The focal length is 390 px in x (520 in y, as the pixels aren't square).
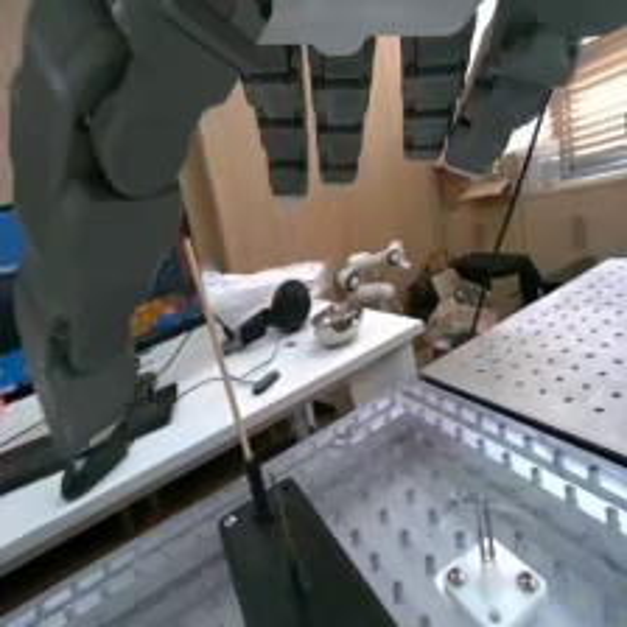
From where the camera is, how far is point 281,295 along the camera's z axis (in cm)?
101.9

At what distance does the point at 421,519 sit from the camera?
0.27 metres

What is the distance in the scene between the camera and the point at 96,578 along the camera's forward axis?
1.036ft

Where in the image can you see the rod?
(222, 365)

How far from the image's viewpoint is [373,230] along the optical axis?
9.950ft

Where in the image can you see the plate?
[494,594]

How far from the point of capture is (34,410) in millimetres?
1075

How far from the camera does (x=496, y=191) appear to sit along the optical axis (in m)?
2.71

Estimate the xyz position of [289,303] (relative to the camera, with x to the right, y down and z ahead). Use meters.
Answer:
(-0.073, -0.017, 1.011)

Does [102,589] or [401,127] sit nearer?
[102,589]

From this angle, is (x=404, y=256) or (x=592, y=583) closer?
(x=592, y=583)

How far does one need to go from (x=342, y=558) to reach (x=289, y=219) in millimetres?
2507

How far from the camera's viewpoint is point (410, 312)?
10.592 ft

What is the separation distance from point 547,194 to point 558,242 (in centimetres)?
24.7

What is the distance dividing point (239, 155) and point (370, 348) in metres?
2.01

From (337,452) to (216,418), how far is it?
385 millimetres

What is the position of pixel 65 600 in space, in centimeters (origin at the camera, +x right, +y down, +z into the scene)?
(-20.0, 17.3, 30.2)

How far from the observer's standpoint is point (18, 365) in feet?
2.82

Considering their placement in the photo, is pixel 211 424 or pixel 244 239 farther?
pixel 244 239
